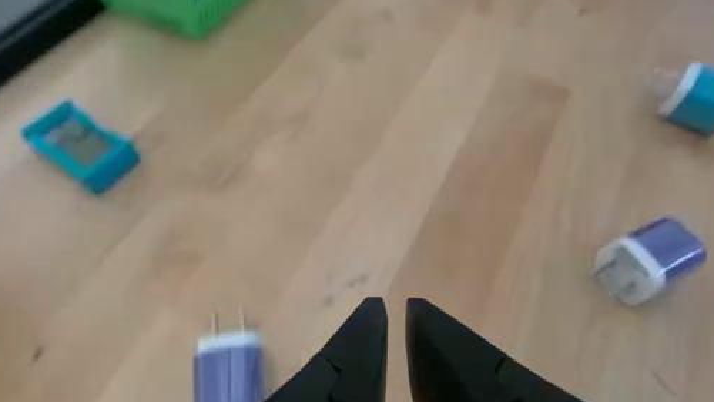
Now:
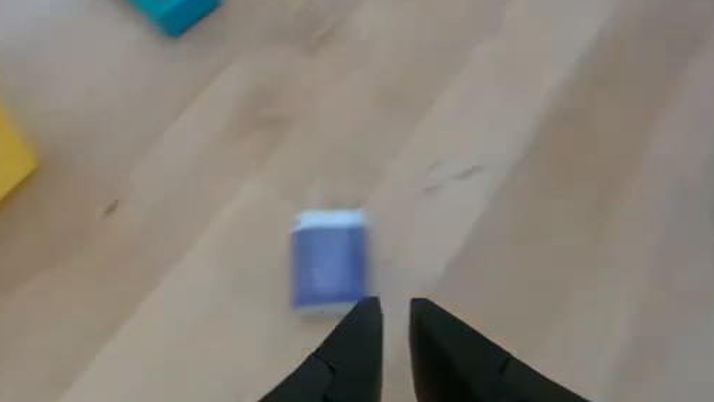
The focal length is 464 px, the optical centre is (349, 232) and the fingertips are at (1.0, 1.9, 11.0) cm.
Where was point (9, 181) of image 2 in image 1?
out of view
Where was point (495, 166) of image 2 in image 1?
[382, 271]
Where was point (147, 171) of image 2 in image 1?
[70, 316]
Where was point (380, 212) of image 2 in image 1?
[281, 327]
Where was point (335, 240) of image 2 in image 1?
[234, 360]
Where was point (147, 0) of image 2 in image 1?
[73, 167]
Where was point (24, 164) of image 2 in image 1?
out of view
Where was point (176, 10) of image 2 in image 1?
[97, 172]
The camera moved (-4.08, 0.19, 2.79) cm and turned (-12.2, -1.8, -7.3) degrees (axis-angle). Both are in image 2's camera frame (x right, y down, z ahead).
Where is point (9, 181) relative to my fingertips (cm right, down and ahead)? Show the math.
Same point in image 1: out of view, so can't triangulate
Depth by eye ≈ 18.9 cm
Right of the camera ≈ -14.1 cm
Down from the camera ≈ -2.1 cm
Offset = (right, down, depth) − fingertips = (-14.1, -2.1, 18.9) − (1.0, 1.9, 11.0) = (-15.1, -4.0, 7.9) cm
If I closed now, would that point be between the fingertips? no
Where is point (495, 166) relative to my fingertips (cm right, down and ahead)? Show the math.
Same point in image 1: (382, 271)
Lens distortion: small
Corrected for the turn = (382, 271) rotated by (12.2, 1.8, 7.3) degrees = (398, 177)
Parallax in x = 398 − 495 = -97 px
Pixels from centre = 398 − 349 = 49 px
Depth = (focal length × move right − pixels from centre × move ahead) / parallax = (464 × (-4.08) − 49 × 2.79) / (-97) = (-1893.12 − 136.71) / (-97) = -2029.83 / (-97) = 20.9 cm
Right of the camera = (x − centre x) × depth / focal length = (495 − 349) × 20.9 / 464 = 6.6 cm
Down from the camera = (y − centre y) × depth / focal length = (166 − 232) × 20.9 / 464 = -3.0 cm
Offset = (right, down, depth) − fingertips = (6.6, -3.0, 20.9) − (1.0, 1.9, 11.0) = (5.6, -4.9, 9.9) cm
If I closed now, would that point be between the fingertips? no
